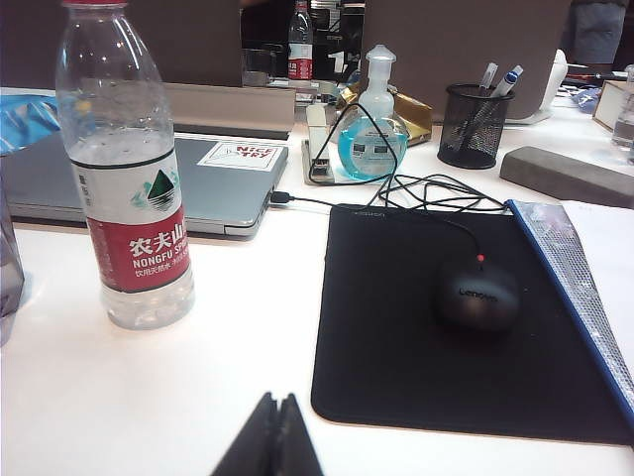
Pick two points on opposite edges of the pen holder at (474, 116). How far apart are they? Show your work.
Physical size ~ 9.8 cm
Opposite edges: (466, 167), (480, 95)
Apparent size = sqrt((480 - 466)**2 + (167 - 95)**2) = 73 px
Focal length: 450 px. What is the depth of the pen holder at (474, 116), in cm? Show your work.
Depth = focal length * physical size / apparent size = 450 * 9.8 / 73 = 60.4 cm
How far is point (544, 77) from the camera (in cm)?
75.8
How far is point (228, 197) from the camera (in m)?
0.475
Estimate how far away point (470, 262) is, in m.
0.373
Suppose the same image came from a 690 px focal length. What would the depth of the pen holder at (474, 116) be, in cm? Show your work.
Depth = focal length * physical size / apparent size = 690 * 9.8 / 73 = 92.6 cm
